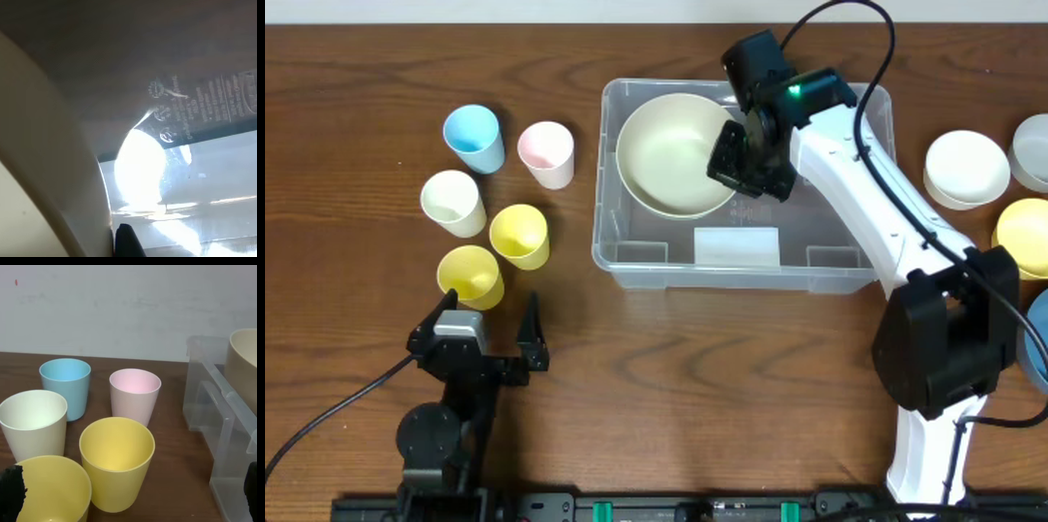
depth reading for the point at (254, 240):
20.8 cm
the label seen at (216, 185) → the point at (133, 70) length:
8.9 cm
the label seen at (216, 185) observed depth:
20.0 cm
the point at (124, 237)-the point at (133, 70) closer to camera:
the point at (124, 237)
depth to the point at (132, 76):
18.8 cm
